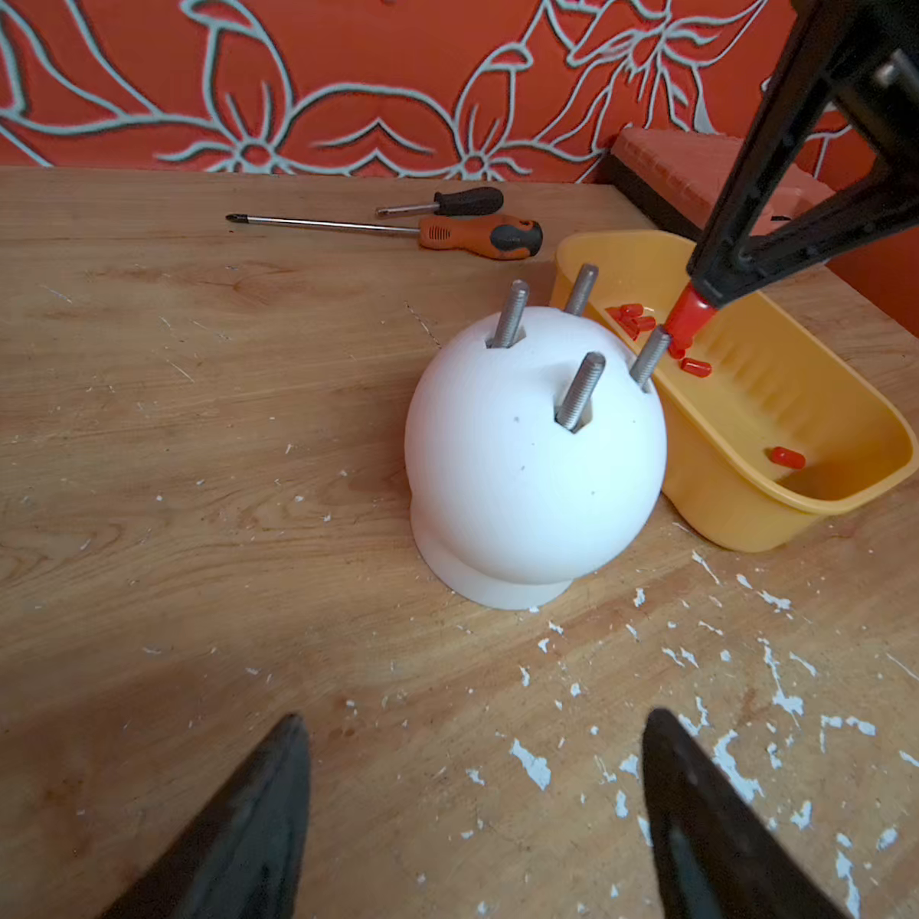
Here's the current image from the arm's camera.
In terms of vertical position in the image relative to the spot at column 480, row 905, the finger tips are further up.
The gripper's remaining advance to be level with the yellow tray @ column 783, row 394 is 0.302 m.
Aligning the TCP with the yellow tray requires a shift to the right.
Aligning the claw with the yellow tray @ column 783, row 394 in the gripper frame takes 0.235 m to the right and 0.056 m down.
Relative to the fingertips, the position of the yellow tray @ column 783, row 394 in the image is higher.
